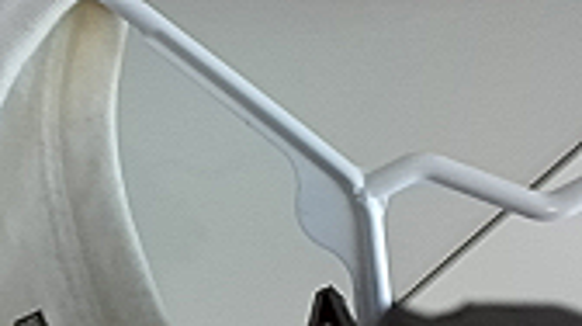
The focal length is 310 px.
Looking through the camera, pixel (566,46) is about 238 millimeters away.
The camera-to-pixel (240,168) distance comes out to 269 millimeters.
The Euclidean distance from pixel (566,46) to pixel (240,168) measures 274 millimeters.
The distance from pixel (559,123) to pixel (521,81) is 41 millimeters.
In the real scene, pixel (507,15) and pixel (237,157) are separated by 252 millimeters, point to point.
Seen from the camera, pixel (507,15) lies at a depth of 250 millimeters.
